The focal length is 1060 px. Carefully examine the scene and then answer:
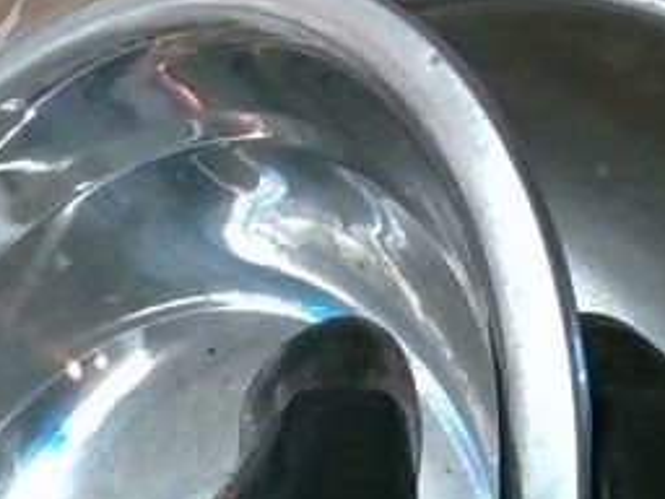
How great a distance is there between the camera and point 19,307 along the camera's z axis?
6.49 inches

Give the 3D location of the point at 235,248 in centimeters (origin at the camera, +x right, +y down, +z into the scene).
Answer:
(-1.4, 0.0, 15.1)

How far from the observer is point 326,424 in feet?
0.234

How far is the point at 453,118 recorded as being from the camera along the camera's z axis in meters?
0.092

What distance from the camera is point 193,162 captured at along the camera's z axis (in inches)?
5.75

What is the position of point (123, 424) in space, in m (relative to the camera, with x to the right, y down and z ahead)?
(-0.033, 0.028, 0.162)

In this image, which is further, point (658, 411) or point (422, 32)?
point (422, 32)

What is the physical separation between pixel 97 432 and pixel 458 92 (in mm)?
95

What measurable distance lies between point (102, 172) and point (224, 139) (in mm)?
23

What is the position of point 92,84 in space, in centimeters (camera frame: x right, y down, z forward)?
(-3.1, -2.1, 13.8)

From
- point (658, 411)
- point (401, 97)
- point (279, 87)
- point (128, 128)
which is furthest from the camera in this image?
point (128, 128)

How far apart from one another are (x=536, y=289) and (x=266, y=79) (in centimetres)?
5.8

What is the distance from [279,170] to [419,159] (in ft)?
0.122

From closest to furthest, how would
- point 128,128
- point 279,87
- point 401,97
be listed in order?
point 401,97 → point 279,87 → point 128,128

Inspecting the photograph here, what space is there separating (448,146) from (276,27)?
0.031 metres

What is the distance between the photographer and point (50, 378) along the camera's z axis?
16.8 cm

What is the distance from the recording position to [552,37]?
0.457 ft

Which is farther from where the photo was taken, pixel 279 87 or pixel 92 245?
pixel 92 245

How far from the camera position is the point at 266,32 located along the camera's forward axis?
0.114 meters

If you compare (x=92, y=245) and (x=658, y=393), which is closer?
(x=658, y=393)

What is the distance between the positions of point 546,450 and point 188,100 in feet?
0.272

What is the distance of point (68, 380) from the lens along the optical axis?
168 millimetres

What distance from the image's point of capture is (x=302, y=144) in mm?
133
